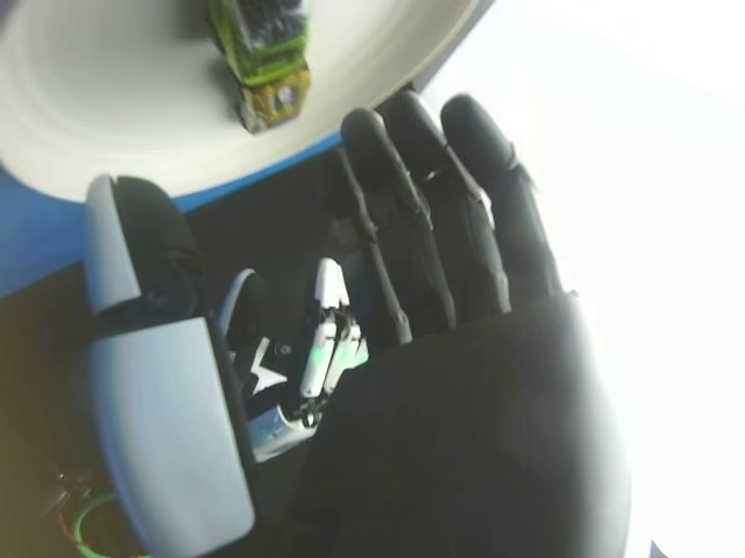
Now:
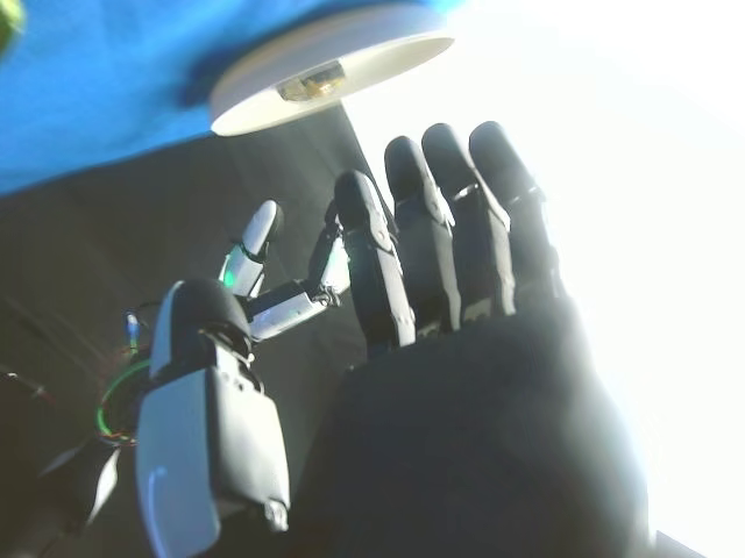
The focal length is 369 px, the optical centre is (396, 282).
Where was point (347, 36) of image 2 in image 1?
out of view
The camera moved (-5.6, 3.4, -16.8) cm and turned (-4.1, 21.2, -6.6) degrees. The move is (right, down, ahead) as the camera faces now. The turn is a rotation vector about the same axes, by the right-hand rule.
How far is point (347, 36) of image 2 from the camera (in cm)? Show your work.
In image 1: out of view, so can't triangulate
Depth ≈ 20.4 cm
